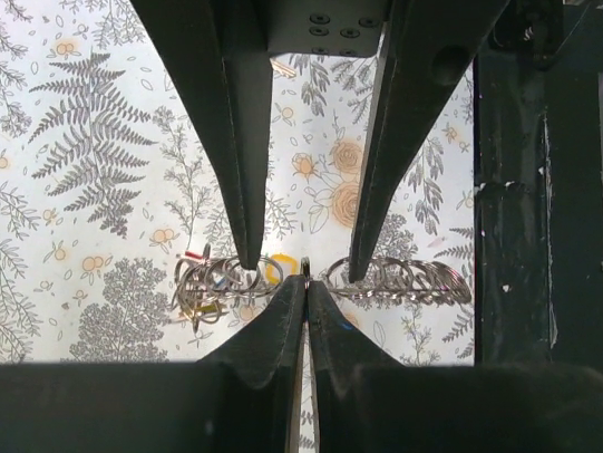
Which is nearer to the camera, would you say: the spot at (415, 59) or the spot at (320, 44)?
Options: the spot at (320, 44) | the spot at (415, 59)

the spot at (415, 59)

Estimate the distance between the camera and the spot at (143, 49).
Options: 73.6 cm | 19.1 cm | 37.5 cm

37.5 cm

whether the spot at (180, 152) is farther from the viewer than the spot at (269, 329)
Options: No | Yes

Yes

please estimate depth for the spot at (329, 105)
Options: 116.5 cm | 38.3 cm | 55.5 cm | 80.4 cm

38.3 cm

